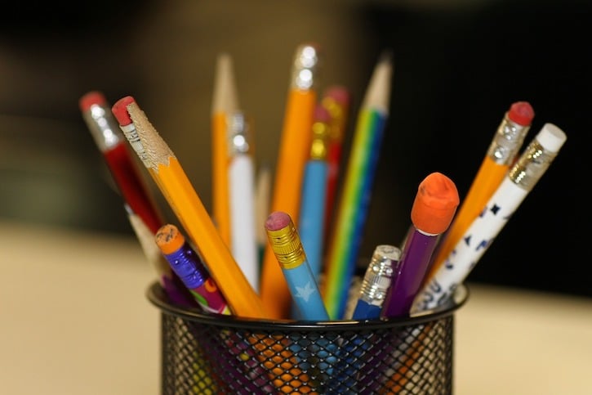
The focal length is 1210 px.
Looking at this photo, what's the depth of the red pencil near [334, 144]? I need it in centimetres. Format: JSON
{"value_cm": 40.4}

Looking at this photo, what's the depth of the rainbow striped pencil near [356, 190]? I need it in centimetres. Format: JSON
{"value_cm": 38.2}

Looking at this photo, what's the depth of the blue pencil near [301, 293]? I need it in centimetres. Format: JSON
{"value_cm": 32.1}

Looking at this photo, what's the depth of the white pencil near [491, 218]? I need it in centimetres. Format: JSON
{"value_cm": 33.1}

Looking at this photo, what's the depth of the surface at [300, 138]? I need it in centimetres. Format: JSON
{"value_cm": 38.1}

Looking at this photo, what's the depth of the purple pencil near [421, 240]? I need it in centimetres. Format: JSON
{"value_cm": 31.1}

